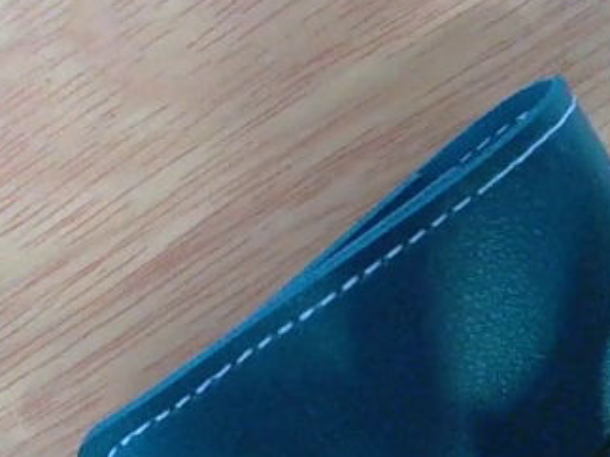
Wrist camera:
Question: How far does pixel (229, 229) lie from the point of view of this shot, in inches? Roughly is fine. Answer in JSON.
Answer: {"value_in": 4}

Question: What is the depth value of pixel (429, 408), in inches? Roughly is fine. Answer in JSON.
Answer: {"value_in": 4}

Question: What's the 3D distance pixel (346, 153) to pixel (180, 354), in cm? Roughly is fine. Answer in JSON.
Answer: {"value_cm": 3}

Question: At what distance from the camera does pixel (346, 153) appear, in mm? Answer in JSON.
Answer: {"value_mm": 98}

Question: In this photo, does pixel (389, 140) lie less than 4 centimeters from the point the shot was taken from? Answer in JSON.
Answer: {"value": false}

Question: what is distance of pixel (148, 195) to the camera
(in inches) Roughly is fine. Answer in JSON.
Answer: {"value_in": 4}

